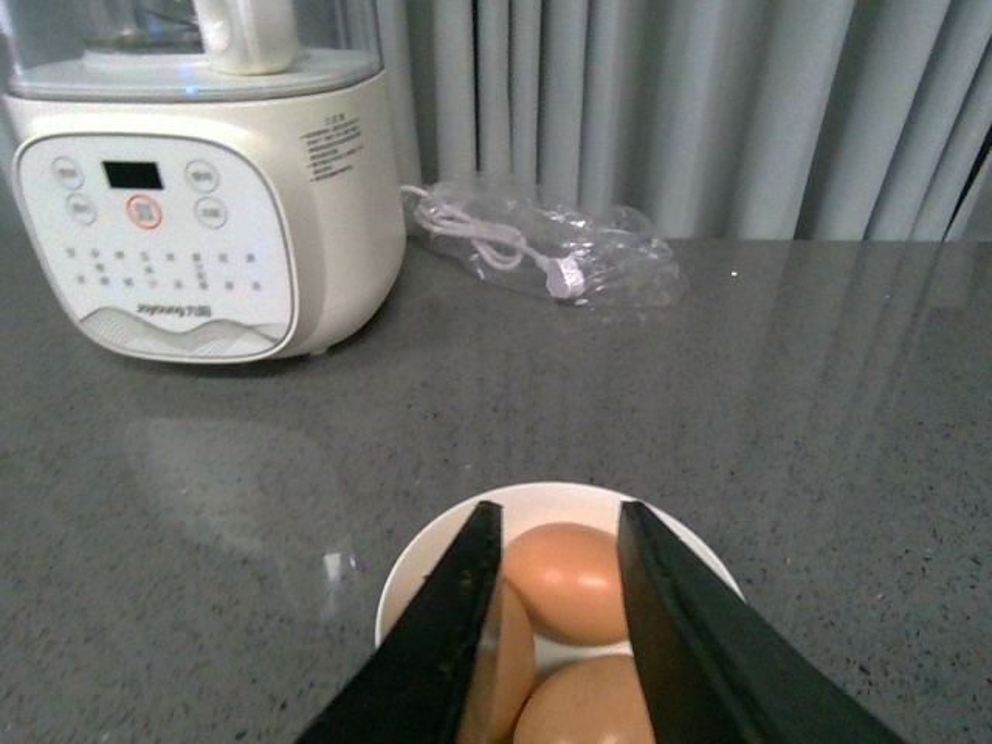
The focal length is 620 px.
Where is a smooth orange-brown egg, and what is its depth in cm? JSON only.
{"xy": [563, 564], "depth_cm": 21.5}
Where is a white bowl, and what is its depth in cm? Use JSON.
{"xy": [532, 504], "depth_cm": 23.7}
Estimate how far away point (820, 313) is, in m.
0.48
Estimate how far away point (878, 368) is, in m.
0.41
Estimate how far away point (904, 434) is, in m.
0.34
